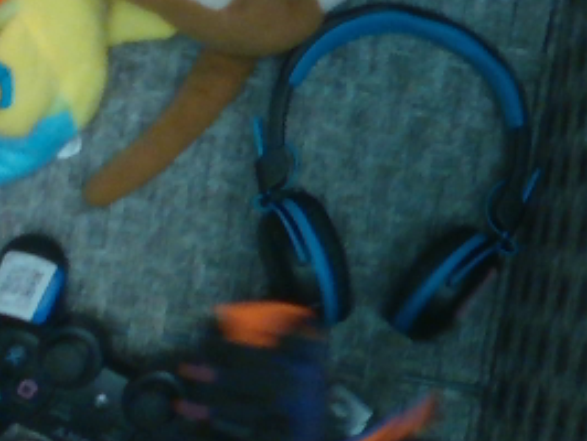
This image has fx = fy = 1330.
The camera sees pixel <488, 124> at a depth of 44 centimetres.
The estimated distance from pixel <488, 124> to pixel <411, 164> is 3 centimetres.
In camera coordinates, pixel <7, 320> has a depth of 43 centimetres.
